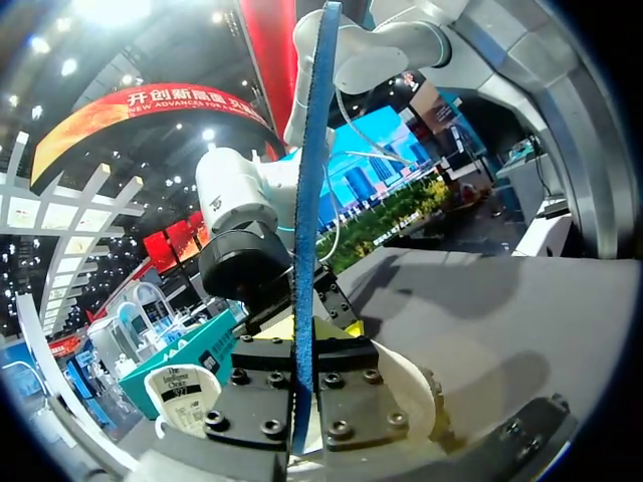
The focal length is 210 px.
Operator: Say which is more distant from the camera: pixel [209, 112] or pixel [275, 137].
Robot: pixel [275, 137]
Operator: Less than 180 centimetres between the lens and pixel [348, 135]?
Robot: no
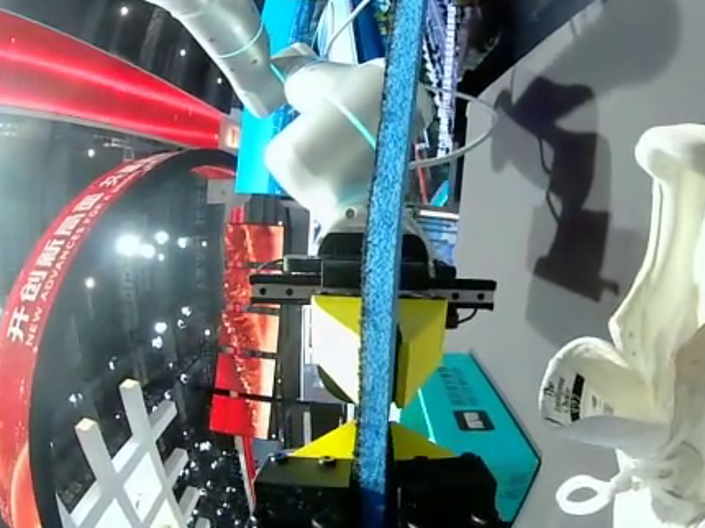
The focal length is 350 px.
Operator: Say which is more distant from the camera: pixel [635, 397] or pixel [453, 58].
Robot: pixel [453, 58]
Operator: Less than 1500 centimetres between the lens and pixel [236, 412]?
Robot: yes
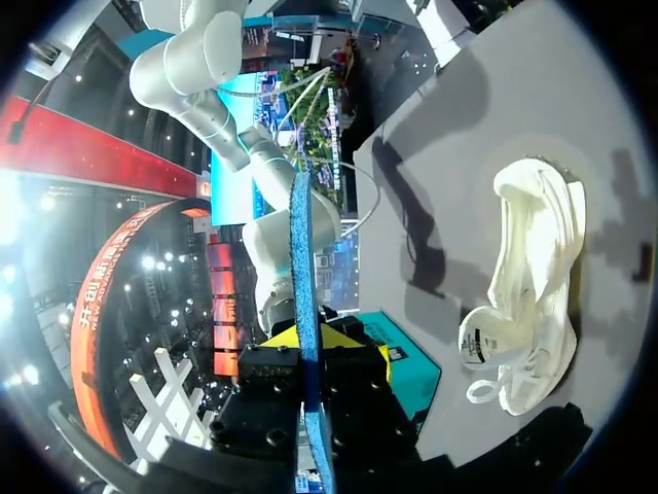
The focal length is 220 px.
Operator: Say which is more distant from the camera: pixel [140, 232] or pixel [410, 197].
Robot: pixel [140, 232]
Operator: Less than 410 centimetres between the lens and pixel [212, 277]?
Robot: no
